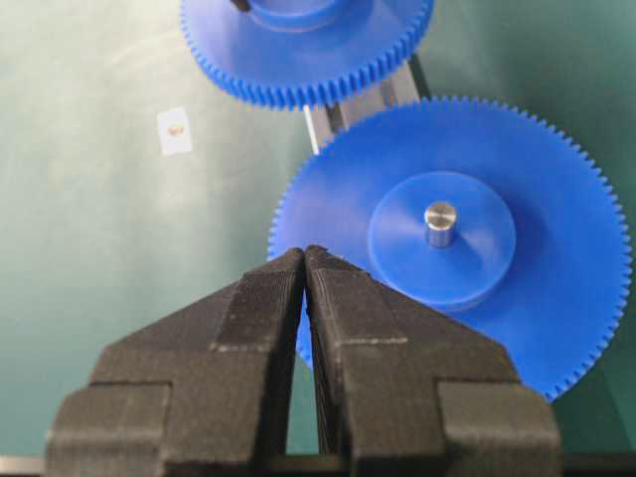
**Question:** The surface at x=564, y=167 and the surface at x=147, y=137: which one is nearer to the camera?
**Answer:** the surface at x=564, y=167

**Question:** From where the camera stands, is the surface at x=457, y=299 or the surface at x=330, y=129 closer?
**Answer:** the surface at x=457, y=299

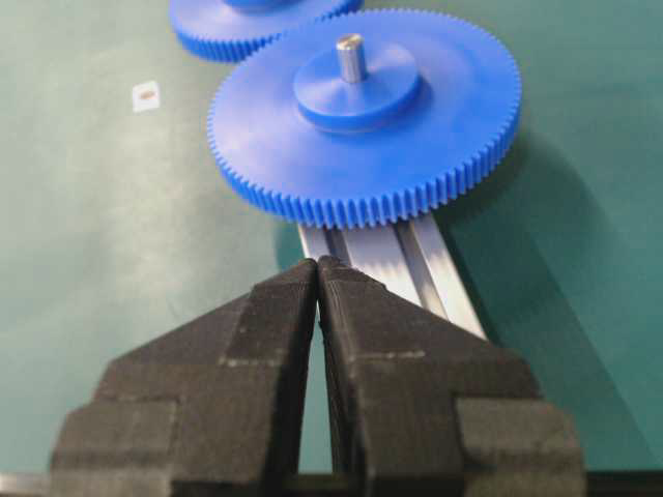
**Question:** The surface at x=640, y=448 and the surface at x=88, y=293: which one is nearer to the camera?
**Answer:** the surface at x=640, y=448

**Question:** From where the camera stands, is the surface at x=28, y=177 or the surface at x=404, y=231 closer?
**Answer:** the surface at x=404, y=231

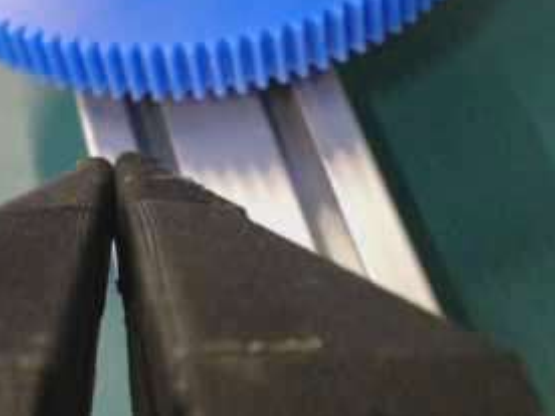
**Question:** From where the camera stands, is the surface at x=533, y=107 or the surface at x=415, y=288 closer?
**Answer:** the surface at x=415, y=288

